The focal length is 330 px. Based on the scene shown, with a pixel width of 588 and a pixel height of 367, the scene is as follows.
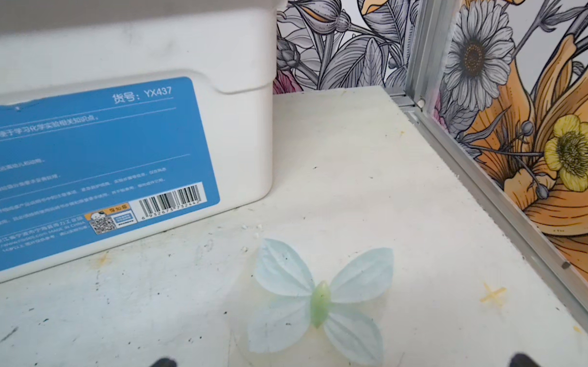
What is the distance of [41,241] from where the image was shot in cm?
23.4

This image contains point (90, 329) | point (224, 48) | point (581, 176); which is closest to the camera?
point (224, 48)

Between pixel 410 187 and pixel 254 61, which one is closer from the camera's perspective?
pixel 254 61

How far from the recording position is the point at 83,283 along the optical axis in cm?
23.8

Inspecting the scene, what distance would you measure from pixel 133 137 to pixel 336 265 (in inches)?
6.04

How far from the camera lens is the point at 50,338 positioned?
0.211m

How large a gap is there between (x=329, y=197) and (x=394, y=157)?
0.091 m

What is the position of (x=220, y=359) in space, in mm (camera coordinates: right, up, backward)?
(-41, -95, -196)

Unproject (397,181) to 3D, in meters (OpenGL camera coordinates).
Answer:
(0.100, 0.001, -0.299)

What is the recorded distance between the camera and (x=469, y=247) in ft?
0.797

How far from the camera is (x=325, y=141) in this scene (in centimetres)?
34.6

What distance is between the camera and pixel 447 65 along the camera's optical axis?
41.8cm

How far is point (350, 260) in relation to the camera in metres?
0.239

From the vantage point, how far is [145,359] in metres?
0.198

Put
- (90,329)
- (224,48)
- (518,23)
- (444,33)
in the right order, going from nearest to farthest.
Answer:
1. (224,48)
2. (90,329)
3. (518,23)
4. (444,33)

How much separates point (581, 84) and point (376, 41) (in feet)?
0.859

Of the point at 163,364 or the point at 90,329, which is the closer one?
the point at 163,364

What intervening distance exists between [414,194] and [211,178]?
0.175 m

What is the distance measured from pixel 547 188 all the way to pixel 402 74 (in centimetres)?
26.2

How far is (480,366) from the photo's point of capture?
0.595ft

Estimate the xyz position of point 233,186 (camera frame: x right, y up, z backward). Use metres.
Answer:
(-0.044, -0.002, -0.262)

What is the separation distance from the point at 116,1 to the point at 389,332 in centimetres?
22.1

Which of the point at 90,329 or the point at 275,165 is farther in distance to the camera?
the point at 275,165
